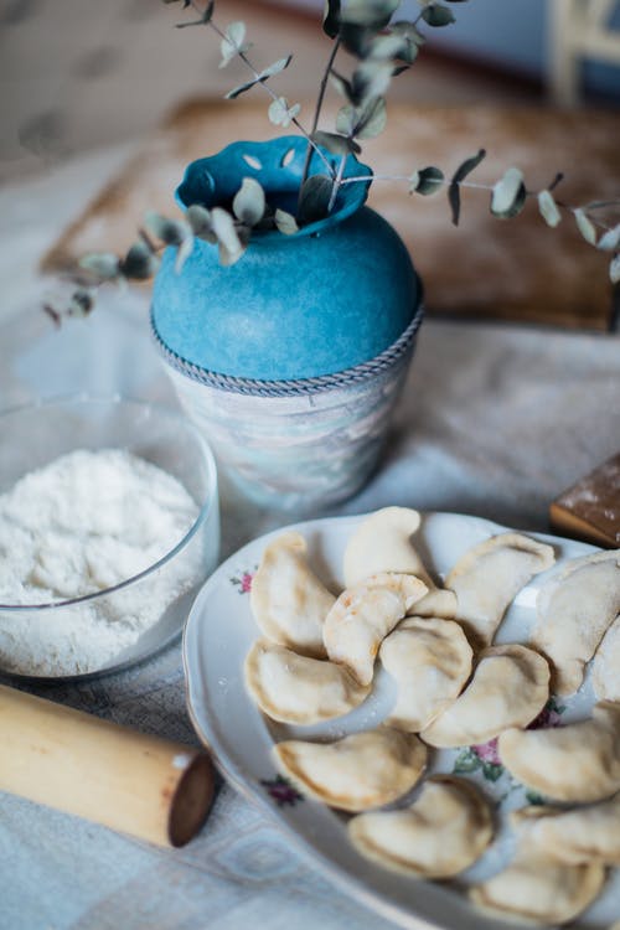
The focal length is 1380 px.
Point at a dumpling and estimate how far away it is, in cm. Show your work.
Pixel: (354, 768)
Edge pixels: (279, 770), (424, 765)
Size in the image = sqrt((424 - 279)**2 + (770 - 765)**2) = 145 px
Real size ~ 7.6 cm
Distance = focal length * real size / size in the image = 1380 * 7.6 / 145 = 72.3 cm
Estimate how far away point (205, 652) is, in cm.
77.8
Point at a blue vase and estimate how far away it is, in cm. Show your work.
Pixel: (289, 330)
Edge pixels: (274, 140), (308, 509)
Size in the image = sqrt((308 - 274)**2 + (509 - 140)**2) = 371 px
Real size ~ 22.3 cm
Distance = focal length * real size / size in the image = 1380 * 22.3 / 371 = 82.9 cm
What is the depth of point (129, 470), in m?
0.912
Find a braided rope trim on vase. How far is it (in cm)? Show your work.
Pixel: (294, 383)
Edge pixels: (170, 366), (398, 361)
Size in the image = sqrt((398 - 170)**2 + (366 - 361)**2) = 228 px
Real size ~ 13.7 cm
Distance = focal length * real size / size in the image = 1380 * 13.7 / 228 = 82.9 cm
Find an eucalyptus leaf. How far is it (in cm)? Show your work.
Pixel: (458, 180)
Edge pixels: (453, 222), (479, 149)
Size in the image = sqrt((479 - 453)**2 + (222 - 149)**2) = 77 px
Real size ~ 4.2 cm
Distance = focal length * real size / size in the image = 1380 * 4.2 / 77 = 75.3 cm
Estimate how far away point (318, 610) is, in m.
0.802
